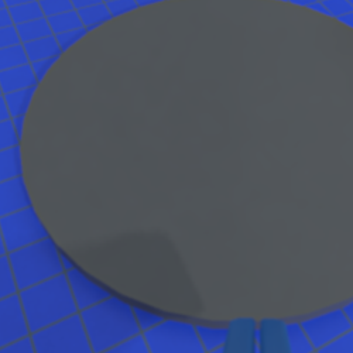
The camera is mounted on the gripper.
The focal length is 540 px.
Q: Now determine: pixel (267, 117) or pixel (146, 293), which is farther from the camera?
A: Pixel (267, 117)
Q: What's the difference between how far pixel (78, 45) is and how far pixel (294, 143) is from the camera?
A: 0.9 in
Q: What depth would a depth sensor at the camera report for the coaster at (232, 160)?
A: 5.0 in
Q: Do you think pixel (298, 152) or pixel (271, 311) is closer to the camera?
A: Pixel (271, 311)
